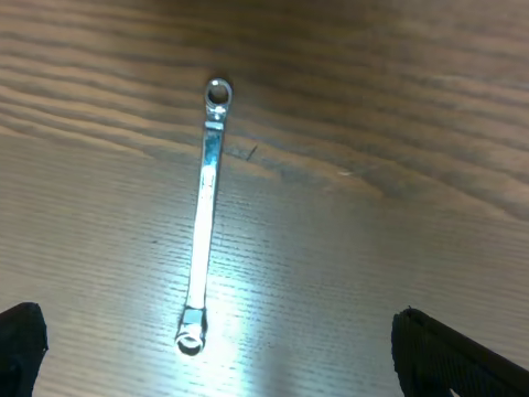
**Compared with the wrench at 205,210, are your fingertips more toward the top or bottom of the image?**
bottom

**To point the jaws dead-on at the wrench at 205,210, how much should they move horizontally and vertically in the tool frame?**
7 millimetres left / 27 millimetres down

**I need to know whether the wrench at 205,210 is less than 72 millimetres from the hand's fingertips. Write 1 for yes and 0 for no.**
0

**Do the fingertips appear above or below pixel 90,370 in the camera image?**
above

